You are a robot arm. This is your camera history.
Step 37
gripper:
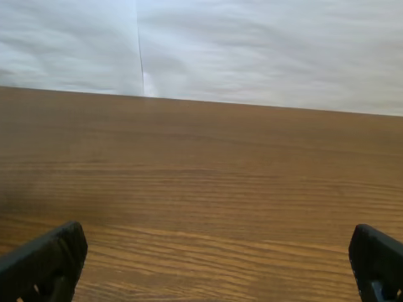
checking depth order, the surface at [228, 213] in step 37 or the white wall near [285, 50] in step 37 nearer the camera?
surface at [228, 213] in step 37
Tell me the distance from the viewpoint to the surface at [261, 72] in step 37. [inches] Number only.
23.0
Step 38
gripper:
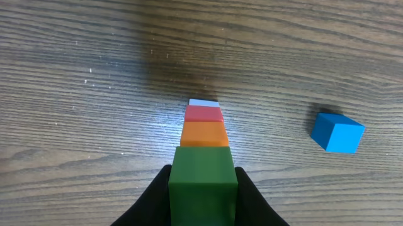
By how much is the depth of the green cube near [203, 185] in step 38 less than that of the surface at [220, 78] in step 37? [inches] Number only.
20.7
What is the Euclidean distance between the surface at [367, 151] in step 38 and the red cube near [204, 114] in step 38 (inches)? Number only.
7.0
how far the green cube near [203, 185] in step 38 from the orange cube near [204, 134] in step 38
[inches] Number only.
1.6
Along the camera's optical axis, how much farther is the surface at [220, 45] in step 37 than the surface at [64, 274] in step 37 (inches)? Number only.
18.9
